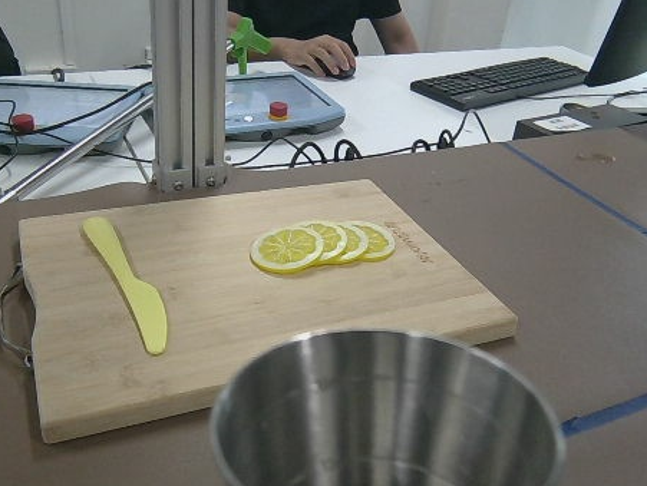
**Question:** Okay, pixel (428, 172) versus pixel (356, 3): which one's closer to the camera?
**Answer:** Pixel (428, 172)

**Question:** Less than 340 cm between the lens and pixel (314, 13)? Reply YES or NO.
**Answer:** YES

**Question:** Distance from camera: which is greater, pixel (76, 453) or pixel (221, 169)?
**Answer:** Pixel (221, 169)

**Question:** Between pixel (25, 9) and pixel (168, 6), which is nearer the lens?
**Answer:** Pixel (168, 6)

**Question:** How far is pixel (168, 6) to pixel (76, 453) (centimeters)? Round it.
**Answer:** Approx. 36 cm

